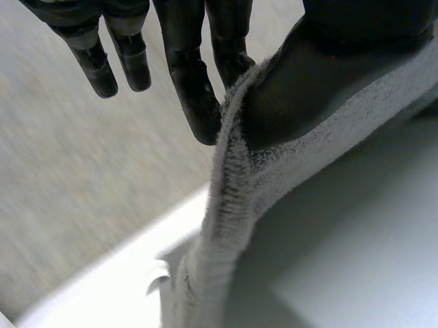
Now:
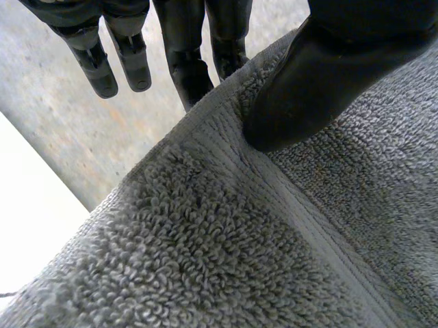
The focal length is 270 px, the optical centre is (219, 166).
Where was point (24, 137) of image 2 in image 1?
out of view
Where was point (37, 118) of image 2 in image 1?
out of view
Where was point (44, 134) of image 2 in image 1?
out of view
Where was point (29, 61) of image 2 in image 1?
out of view
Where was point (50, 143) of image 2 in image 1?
out of view
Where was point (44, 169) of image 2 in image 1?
out of view
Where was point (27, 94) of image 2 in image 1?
out of view
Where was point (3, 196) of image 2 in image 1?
out of view
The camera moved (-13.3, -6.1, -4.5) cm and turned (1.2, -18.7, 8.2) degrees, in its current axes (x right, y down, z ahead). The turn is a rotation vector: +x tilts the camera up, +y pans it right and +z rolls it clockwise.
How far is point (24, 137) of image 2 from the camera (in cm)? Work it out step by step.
Match in image 1: out of view, so can't triangulate
Depth by eye ≈ 71.0 cm
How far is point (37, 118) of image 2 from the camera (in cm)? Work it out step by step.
Match in image 1: out of view, so can't triangulate
Depth by eye ≈ 70.7 cm
